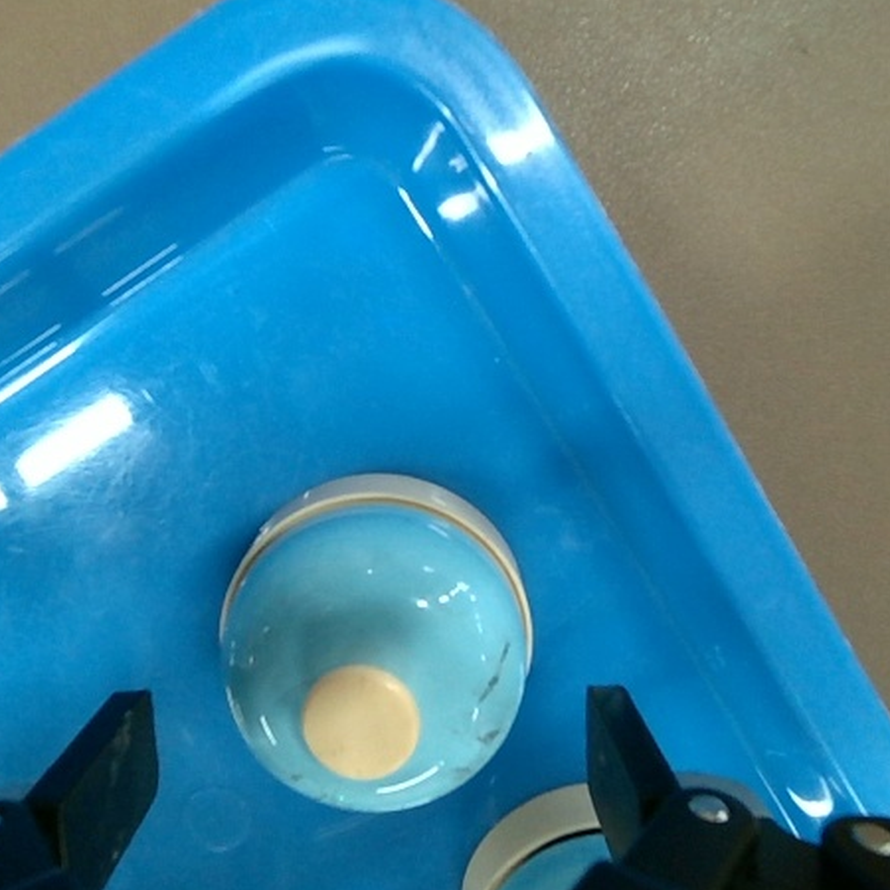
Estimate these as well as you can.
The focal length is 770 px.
the light-blue dome bell aperture needed	6.0 centimetres
depth reading for the light-blue dome bell	13.2 centimetres
